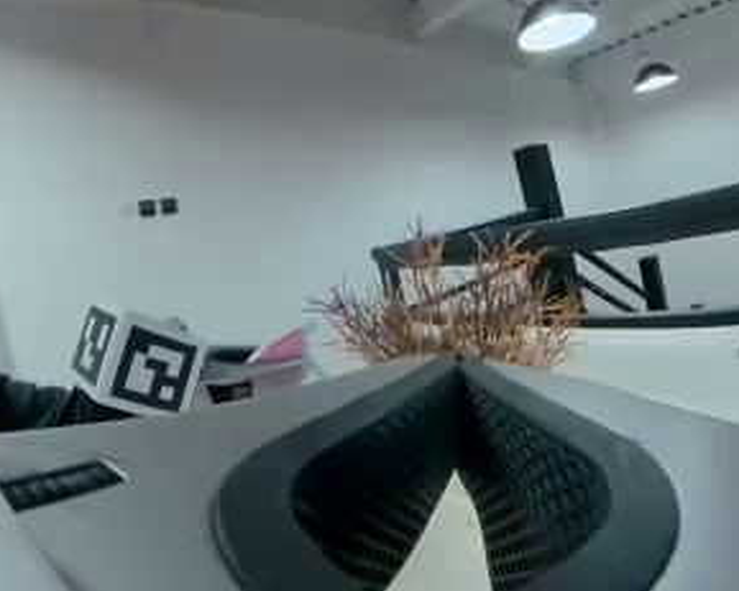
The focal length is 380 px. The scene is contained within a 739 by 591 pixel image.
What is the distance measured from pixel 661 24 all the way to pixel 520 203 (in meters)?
2.957

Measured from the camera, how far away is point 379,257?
1.398 metres

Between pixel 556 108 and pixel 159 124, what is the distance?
397.7 centimetres

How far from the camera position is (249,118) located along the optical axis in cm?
218.2

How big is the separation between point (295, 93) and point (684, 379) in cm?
250.0

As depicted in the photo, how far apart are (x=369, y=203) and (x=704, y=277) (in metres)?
3.666

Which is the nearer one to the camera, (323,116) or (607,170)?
(323,116)

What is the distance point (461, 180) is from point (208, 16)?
224.1 cm

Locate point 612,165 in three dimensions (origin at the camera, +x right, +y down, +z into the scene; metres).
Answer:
(3.078, -1.511, 4.085)

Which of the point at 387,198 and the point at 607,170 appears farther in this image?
the point at 607,170

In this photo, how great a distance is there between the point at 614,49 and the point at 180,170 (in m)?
4.913

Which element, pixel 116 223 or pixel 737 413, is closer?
pixel 737 413

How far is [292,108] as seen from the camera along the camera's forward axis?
230.3 centimetres

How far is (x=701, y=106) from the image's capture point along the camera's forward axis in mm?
2955

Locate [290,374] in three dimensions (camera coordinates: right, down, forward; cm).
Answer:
(-8.1, 8.2, 42.4)

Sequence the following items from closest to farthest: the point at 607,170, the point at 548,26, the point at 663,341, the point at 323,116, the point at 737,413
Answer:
the point at 737,413
the point at 663,341
the point at 548,26
the point at 323,116
the point at 607,170

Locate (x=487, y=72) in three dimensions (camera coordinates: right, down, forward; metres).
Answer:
(1.076, -2.086, 3.130)

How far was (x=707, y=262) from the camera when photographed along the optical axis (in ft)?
10.527

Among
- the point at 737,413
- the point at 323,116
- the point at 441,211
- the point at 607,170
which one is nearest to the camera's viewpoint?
the point at 737,413

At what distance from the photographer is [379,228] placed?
270.0cm

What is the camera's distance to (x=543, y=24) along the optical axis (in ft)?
5.335

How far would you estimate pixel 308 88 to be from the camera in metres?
2.329

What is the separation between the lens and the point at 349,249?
8.523 feet
